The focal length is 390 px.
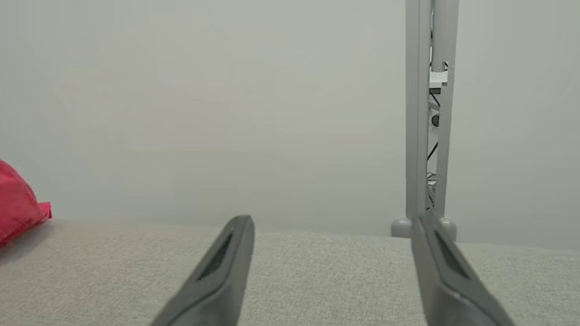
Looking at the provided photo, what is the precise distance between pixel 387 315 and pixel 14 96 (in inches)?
34.69

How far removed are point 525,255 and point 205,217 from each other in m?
0.598

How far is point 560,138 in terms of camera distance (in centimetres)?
52.8

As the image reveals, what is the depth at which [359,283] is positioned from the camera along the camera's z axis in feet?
1.066

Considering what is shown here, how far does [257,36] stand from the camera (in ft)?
2.044

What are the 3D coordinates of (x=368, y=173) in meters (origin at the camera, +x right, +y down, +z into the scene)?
(0.130, 0.019, 0.650)

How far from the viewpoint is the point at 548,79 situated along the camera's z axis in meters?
0.506

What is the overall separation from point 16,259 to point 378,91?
1.635 feet

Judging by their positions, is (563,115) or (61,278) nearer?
(61,278)

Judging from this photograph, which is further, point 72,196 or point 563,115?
point 72,196

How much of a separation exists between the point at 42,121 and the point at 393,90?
2.342ft

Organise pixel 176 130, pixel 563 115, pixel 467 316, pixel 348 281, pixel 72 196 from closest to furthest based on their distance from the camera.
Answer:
1. pixel 467 316
2. pixel 348 281
3. pixel 563 115
4. pixel 176 130
5. pixel 72 196

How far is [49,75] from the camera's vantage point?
0.789m

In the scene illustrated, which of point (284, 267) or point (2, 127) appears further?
point (2, 127)

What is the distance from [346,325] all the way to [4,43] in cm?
85.8

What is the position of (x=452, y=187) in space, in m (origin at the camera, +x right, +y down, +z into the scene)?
(0.263, 0.042, 0.617)

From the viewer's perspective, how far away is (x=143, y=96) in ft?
2.420

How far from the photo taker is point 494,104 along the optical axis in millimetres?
545

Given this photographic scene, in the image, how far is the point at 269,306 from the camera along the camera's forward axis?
0.308 meters

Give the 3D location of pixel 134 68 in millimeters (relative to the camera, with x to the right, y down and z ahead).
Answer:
(-276, -168, 720)

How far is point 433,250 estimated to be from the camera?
0.088 meters

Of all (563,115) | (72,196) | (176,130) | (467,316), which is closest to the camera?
(467,316)

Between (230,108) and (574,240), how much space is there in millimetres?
599
